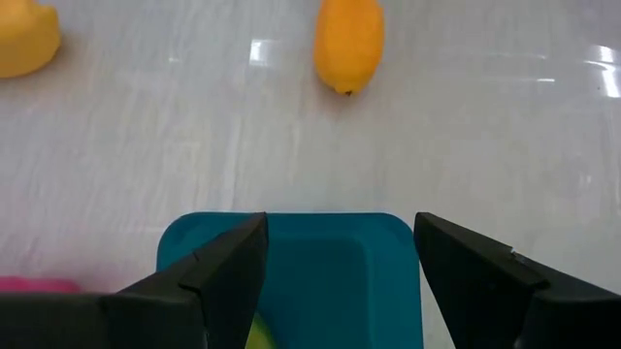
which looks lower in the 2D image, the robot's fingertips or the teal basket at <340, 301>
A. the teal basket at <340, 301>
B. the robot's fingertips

A. the teal basket at <340, 301>

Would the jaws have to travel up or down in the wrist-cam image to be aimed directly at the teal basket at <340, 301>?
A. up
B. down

B. down

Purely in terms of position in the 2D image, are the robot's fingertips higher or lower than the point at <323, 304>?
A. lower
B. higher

B. higher

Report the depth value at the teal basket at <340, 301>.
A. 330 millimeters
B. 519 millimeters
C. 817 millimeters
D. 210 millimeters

D. 210 millimeters

